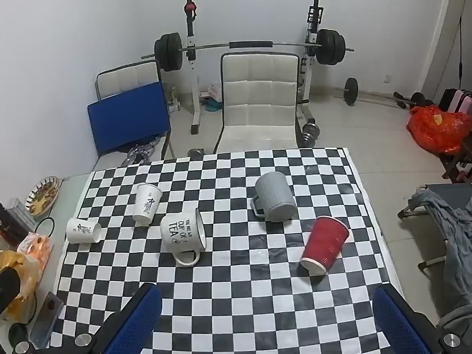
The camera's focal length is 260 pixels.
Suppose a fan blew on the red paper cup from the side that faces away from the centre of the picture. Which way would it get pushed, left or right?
left
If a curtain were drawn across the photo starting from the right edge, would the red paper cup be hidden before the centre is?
yes
